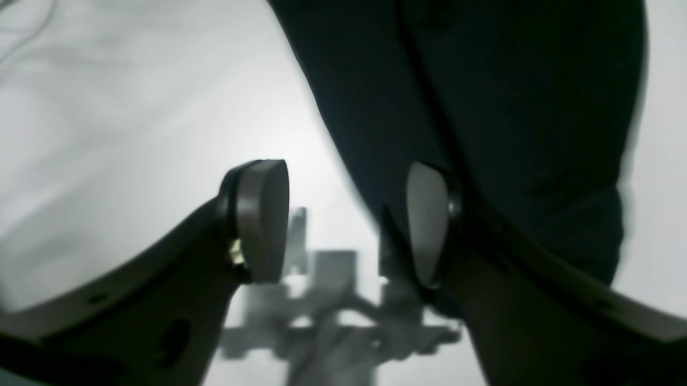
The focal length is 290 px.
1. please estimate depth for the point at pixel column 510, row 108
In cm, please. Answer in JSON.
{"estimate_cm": 20}
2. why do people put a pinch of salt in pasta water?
It seasons the pasta as it cooks.
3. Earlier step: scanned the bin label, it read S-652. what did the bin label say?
S-652
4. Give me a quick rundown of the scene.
Two black gripper fingers reach in from the bottom over a pale surface. Dark fabric-like material lies across the upper right, and some rumpled white material is on the left. The background is blurry and there's a shadow below the fingers.
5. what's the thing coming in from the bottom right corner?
a black gripper finger
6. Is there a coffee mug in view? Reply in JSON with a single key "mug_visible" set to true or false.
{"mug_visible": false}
